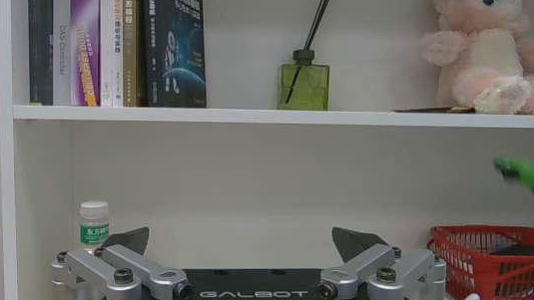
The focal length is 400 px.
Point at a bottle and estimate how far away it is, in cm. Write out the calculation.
Pixel: (93, 224)
Opposite edges: (80, 223), (108, 223)
Size in the image = 108 - 80 = 28 px
Physical size ≈ 3.9 cm
Distance = focal length × physical size / size in the image = 400 × 3.9 / 28 = 55.7 cm
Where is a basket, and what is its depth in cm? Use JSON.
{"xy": [488, 266], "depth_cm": 63.8}
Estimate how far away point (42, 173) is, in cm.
61.8
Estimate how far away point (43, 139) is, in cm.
62.2
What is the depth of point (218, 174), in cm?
77.8
